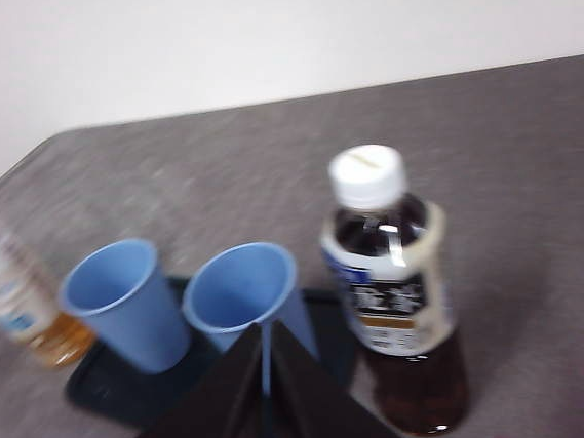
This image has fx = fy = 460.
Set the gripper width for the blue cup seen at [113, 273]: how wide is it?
Maybe 2.7 in.

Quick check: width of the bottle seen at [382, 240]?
Roughly 2.2 in.

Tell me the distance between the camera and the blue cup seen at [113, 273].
It's 16.9 in away.

